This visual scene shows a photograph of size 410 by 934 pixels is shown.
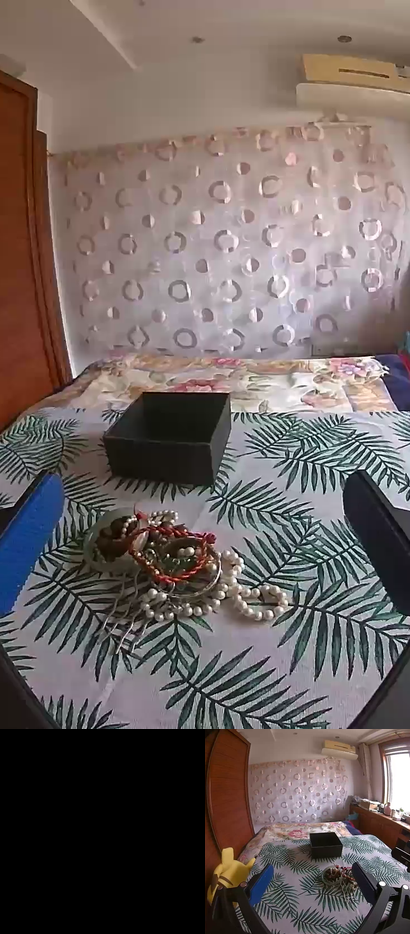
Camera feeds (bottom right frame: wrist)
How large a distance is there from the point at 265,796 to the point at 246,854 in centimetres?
161.9

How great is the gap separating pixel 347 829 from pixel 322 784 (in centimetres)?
124.6

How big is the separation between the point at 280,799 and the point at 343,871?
2.10 m

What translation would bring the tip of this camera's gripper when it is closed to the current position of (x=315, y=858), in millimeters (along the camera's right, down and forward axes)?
(27, 67, 254)

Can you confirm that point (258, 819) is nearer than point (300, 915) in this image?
No

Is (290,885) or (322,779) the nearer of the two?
(290,885)

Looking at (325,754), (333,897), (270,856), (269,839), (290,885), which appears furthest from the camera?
(325,754)

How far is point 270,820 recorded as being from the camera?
2.21 meters

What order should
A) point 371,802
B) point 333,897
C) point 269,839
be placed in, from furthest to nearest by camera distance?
point 371,802, point 269,839, point 333,897

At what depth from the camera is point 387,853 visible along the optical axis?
14.19 inches

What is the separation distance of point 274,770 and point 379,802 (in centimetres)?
243.5

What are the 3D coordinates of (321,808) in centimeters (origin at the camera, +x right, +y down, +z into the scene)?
(32.1, -54.6, 223.2)

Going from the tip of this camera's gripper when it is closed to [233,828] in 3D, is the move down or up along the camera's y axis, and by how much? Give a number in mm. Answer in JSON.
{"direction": "up", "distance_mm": 87}

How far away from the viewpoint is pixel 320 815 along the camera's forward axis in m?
2.30

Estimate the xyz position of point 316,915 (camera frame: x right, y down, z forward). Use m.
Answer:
(0.019, 0.209, 0.172)

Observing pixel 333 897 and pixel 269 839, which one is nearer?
pixel 333 897

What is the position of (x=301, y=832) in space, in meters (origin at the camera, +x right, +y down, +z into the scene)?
(-0.081, 0.014, 1.332)

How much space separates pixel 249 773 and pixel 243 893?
100.73 inches

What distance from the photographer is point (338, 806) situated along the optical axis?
2.23 m

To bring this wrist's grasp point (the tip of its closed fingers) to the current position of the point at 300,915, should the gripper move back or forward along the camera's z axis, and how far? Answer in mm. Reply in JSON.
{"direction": "forward", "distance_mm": 48}

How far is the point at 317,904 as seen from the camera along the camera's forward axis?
0.20 metres

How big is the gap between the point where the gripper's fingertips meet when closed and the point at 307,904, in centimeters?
17.3

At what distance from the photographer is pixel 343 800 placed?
2185mm

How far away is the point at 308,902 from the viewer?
21.3 centimetres

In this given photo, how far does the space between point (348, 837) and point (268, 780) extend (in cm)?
209.6

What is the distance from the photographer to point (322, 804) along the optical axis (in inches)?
86.42

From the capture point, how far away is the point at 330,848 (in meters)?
0.36
